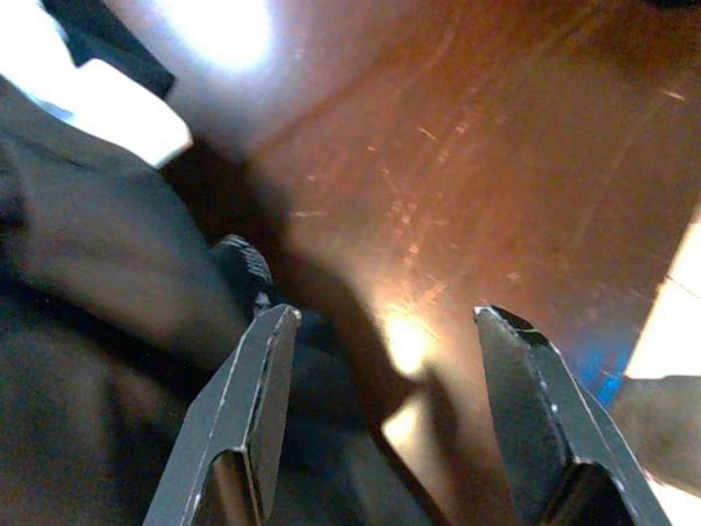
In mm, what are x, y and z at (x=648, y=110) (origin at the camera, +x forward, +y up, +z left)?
(208, 68, -140)

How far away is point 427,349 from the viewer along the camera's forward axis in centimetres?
20.3

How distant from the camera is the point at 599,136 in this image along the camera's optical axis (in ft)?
0.690

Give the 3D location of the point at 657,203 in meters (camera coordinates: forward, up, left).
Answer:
(0.195, 0.023, -0.136)

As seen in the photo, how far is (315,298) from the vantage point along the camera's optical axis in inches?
8.83

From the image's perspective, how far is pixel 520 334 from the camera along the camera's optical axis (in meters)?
0.087

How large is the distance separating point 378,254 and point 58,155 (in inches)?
5.52

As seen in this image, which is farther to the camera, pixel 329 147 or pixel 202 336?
pixel 329 147

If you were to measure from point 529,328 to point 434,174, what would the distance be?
0.148 m

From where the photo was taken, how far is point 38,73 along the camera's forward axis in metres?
0.152

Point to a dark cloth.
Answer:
[100,329]

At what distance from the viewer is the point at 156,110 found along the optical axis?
16.7 cm

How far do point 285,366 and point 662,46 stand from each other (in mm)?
240

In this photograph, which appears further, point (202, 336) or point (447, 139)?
point (447, 139)

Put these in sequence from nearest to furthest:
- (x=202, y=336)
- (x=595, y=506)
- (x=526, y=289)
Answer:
(x=595, y=506) → (x=202, y=336) → (x=526, y=289)

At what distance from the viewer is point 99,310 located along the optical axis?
10.3cm

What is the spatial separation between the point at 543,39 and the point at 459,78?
47mm

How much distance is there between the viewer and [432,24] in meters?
0.254
